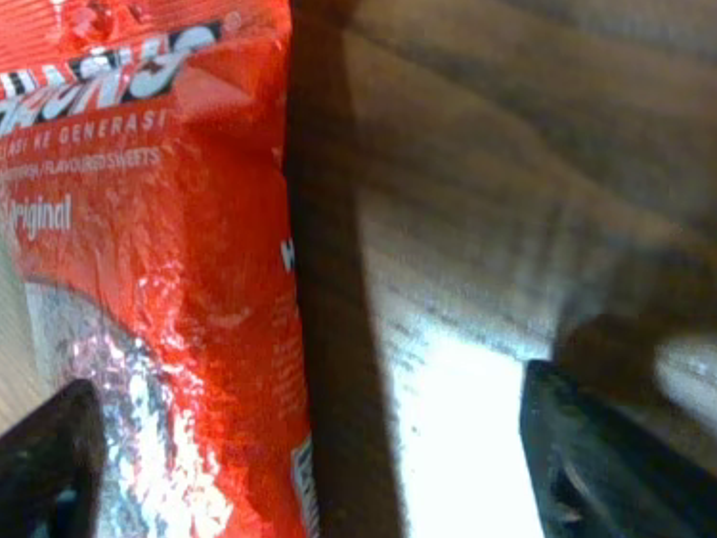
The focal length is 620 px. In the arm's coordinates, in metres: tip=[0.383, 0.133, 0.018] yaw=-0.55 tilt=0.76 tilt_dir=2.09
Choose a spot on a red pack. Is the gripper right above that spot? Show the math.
Red pack: pixel (125, 37)
Spot straight below the gripper: (399, 370)
Gap right in the picture ≈ -0.051 m
Gap up in the picture ≈ 0.064 m
Picture right, in the arm's axes = (cos(yaw), sin(yaw)) = (cos(-0.55), sin(-0.55)) = (0.853, -0.523)
Picture up, in the arm's axes = (-sin(yaw), cos(yaw)) = (0.523, 0.853)
Move = gap right × picture right + gap up × picture up = -0.051 × (0.853, -0.523) + 0.064 × (0.523, 0.853) = (-0.010, 0.081) m
Goal = tip + move = (0.383, 0.133) + (-0.010, 0.081) = (0.373, 0.214) m
Distance to move = √((-0.010)² + 0.081²) = 0.082 m
Lined up (within 0.02 m)? 0.082 ≥ 0.02, so no
